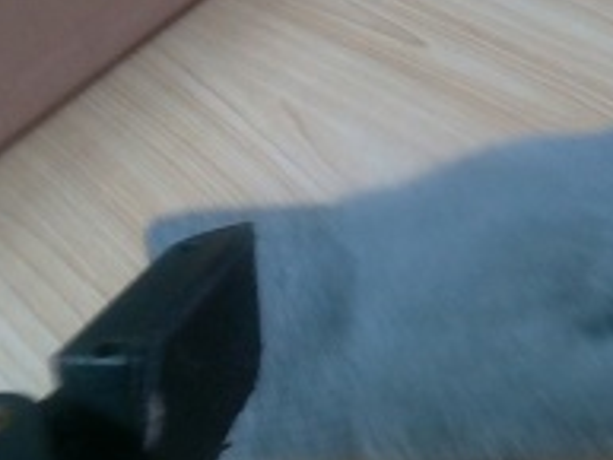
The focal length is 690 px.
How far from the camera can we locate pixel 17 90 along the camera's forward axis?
28.9 centimetres

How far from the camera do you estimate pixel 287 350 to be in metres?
0.191

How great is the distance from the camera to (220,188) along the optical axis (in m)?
0.266

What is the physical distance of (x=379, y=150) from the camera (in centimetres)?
26.0

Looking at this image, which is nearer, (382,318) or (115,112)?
(382,318)

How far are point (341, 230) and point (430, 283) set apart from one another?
0.035m

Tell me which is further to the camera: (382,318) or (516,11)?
(516,11)

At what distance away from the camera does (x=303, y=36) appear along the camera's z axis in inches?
12.05

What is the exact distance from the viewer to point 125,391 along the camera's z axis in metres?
0.070

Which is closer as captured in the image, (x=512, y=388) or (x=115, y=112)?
(x=512, y=388)

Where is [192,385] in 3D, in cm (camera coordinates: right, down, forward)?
(-1.2, 1.7, 7.9)

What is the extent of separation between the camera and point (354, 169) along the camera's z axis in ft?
0.843

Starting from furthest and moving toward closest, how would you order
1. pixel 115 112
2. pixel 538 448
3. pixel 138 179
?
pixel 115 112 > pixel 138 179 > pixel 538 448

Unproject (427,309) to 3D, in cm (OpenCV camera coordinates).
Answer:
(3.4, 2.2, 18.9)

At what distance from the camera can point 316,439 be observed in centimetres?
17.9

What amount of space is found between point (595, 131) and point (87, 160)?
0.195m

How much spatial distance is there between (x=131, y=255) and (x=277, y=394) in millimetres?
95

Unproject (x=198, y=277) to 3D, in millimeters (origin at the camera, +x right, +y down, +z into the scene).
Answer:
(-12, 6, 86)

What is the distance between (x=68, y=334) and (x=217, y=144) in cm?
8.8

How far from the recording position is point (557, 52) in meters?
0.270

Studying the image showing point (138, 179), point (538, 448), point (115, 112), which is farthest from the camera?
point (115, 112)

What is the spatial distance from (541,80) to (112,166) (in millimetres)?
171
